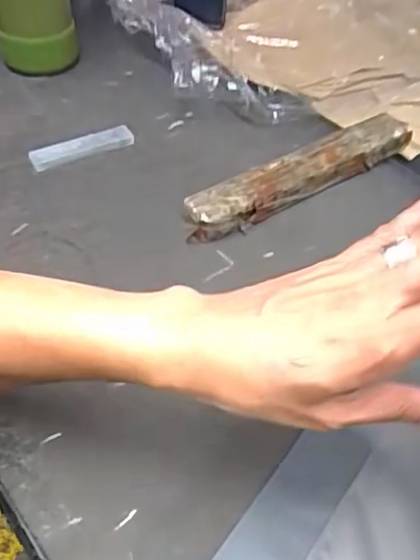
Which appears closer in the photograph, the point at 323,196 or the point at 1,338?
the point at 1,338

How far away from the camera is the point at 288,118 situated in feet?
2.33

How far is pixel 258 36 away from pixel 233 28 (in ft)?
0.15

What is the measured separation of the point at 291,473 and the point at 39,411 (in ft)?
0.61

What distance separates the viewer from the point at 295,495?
36.7cm

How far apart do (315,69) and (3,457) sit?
2.202 feet

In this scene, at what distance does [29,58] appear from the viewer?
77.6cm

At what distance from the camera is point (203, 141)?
26.44 inches

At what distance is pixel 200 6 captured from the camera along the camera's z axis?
88.8 centimetres

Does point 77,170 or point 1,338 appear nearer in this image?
point 1,338

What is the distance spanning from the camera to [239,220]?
1.847 feet

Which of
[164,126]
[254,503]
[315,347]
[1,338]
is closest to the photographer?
[315,347]

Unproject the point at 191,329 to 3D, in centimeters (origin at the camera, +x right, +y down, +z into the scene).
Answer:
(-0.9, 2.6, 27.9)

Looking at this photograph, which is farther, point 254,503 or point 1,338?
point 254,503

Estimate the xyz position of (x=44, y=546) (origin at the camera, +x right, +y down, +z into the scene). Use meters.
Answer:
(-0.105, 0.168, 0.338)

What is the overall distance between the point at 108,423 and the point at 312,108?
0.48 m

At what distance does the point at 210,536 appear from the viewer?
1.133 feet

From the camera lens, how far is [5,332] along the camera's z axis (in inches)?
11.58

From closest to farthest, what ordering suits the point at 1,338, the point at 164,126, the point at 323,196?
the point at 1,338
the point at 323,196
the point at 164,126

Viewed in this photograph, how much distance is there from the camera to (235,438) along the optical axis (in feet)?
1.30

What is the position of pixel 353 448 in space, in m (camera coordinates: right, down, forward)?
(0.101, 0.120, 0.393)

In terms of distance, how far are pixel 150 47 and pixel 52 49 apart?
0.12 m
